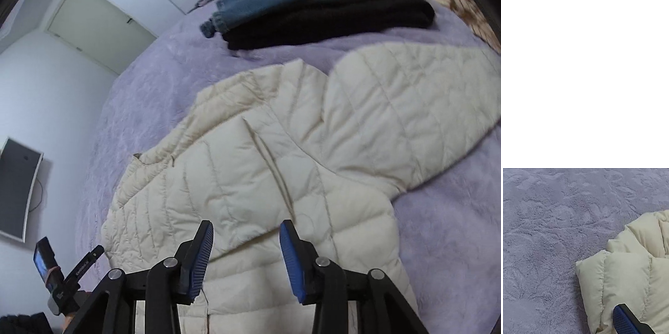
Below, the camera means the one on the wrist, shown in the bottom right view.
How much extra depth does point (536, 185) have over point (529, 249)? about 6.6 centimeters
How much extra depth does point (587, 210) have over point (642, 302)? about 9.8 centimeters
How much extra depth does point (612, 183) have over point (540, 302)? about 11.7 centimeters
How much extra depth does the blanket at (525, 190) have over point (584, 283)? about 10.3 centimeters
